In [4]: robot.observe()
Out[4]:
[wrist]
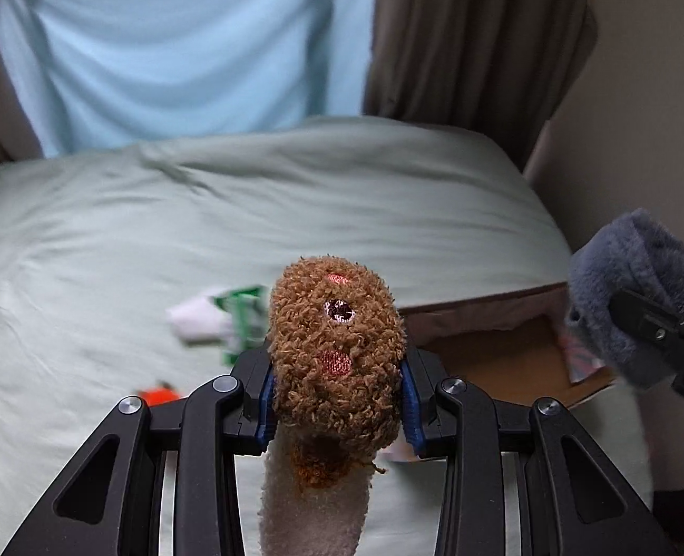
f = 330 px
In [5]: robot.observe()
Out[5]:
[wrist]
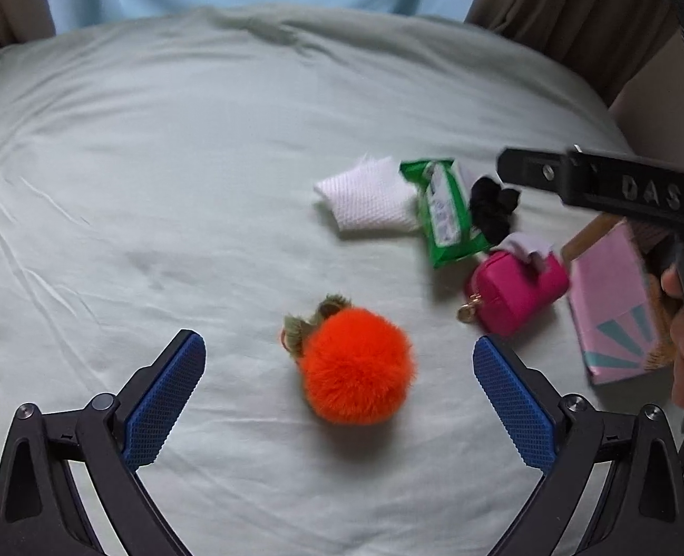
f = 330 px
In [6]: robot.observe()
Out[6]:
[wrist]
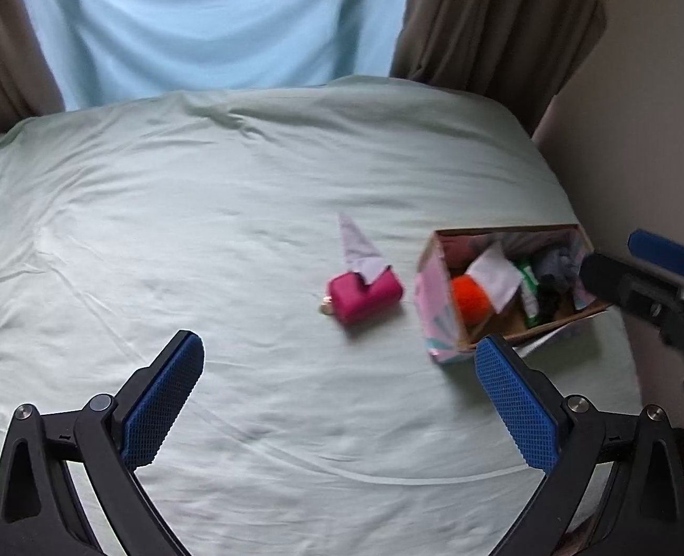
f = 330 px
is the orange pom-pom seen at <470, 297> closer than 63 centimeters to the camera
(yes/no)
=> yes
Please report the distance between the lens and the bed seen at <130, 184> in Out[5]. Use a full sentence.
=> The bed seen at <130, 184> in Out[5] appears at a camera distance of 26.1 centimeters.
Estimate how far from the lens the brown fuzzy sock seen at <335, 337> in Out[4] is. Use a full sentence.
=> The camera is separated from the brown fuzzy sock seen at <335, 337> in Out[4] by 9.0 centimeters.
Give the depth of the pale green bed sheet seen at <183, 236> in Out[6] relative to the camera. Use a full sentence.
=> Measured from the camera, the pale green bed sheet seen at <183, 236> in Out[6] is 49.7 centimeters away.
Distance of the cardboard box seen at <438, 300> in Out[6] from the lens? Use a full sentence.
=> From the lens, the cardboard box seen at <438, 300> in Out[6] is about 42.7 centimeters away.
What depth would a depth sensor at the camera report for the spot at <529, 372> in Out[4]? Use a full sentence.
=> The estimated depth of the spot at <529, 372> in Out[4] from the camera is 41.0 centimeters.
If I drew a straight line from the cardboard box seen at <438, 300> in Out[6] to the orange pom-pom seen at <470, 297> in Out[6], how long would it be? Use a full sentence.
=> The 3D distance between the cardboard box seen at <438, 300> in Out[6] and the orange pom-pom seen at <470, 297> in Out[6] comes to 4.5 centimeters.
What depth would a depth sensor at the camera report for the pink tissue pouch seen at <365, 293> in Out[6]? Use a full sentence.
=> The image puts the pink tissue pouch seen at <365, 293> in Out[6] at a depth of 45.1 centimeters.
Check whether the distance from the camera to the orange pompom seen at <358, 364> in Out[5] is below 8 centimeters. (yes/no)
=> no
